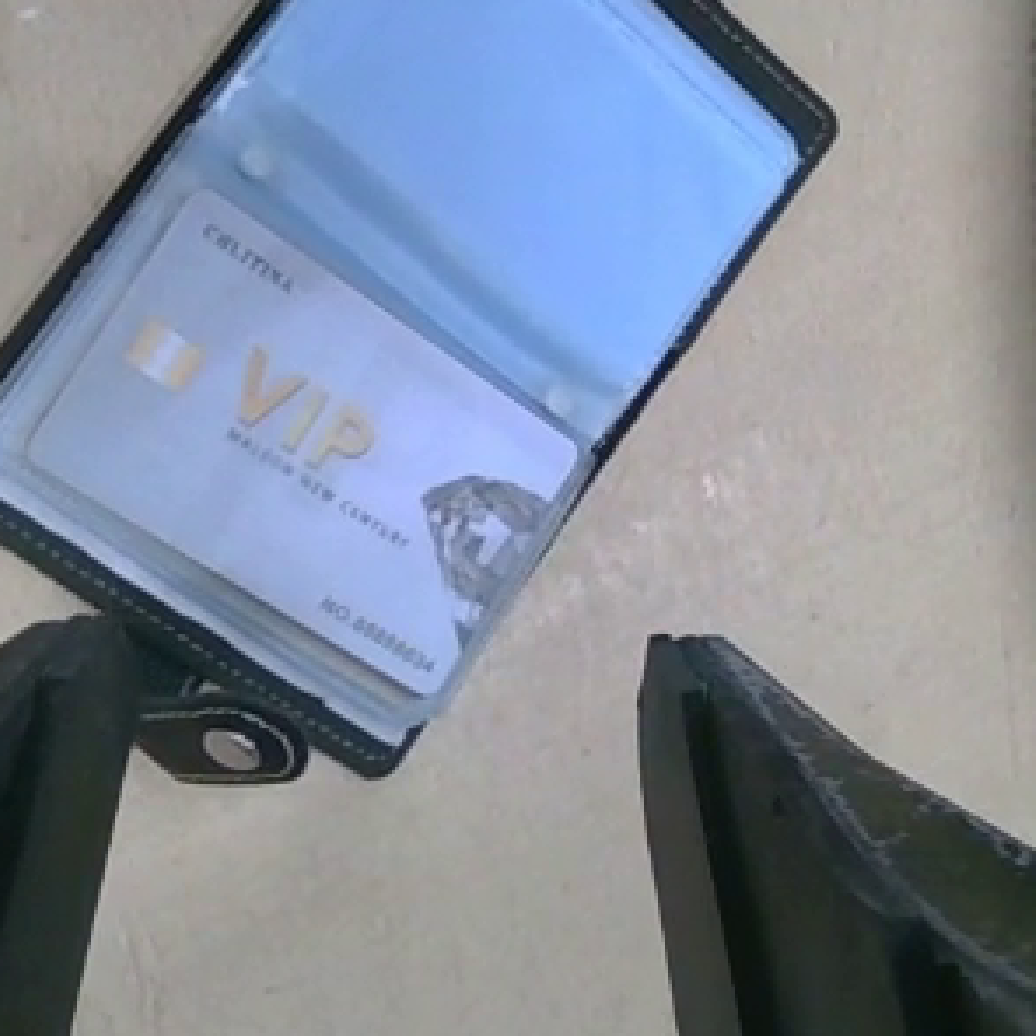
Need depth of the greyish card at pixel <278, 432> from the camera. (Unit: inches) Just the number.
10.4
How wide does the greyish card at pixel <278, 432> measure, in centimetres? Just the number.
5.4
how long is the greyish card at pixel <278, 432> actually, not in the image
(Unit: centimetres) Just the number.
8.7
